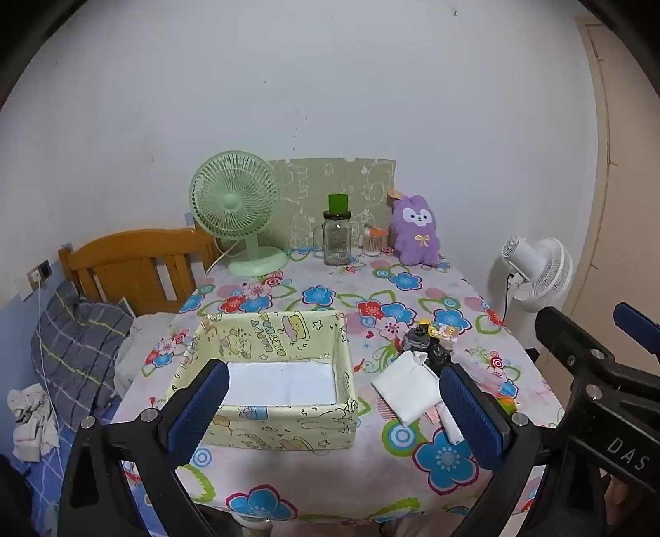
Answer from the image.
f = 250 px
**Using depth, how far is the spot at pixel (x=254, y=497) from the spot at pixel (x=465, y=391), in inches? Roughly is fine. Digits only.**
10

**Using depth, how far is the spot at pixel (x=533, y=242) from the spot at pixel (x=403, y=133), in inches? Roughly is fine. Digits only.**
28

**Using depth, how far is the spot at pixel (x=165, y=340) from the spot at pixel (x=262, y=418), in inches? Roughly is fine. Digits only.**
13

